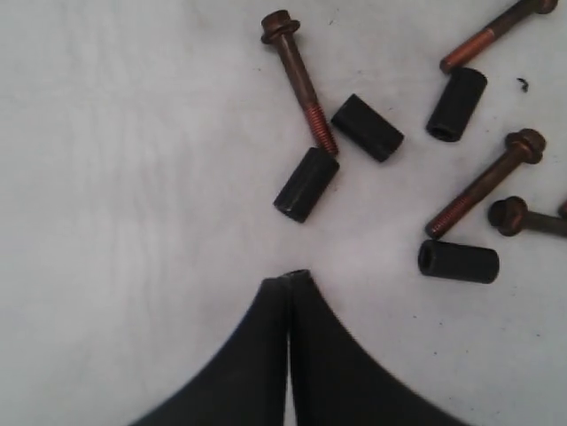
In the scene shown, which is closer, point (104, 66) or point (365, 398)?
point (365, 398)

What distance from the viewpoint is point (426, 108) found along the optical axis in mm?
225

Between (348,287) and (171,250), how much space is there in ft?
0.282

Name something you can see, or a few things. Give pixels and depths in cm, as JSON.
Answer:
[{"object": "bolt", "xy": [483, 182], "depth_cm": 21.6}, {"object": "sleeve", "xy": [306, 184], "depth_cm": 20.2}]

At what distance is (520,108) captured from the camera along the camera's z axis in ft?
0.763

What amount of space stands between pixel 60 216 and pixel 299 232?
109mm

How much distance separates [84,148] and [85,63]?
4.0 centimetres

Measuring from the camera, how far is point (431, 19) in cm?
23.1

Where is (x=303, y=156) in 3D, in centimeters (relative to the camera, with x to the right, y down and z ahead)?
(0.9, -1.8, 21.5)

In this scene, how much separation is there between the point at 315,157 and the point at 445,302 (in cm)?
9.6

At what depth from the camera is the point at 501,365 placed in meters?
0.217

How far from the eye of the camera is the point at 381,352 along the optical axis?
0.210m

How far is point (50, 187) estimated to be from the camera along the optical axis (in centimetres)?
20.0

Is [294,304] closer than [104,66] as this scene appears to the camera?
Yes

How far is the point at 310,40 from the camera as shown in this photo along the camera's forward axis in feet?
0.726

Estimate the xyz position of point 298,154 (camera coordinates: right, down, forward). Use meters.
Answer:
(0.007, -0.019, 0.215)

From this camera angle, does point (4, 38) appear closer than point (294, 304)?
No

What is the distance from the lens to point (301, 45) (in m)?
0.220
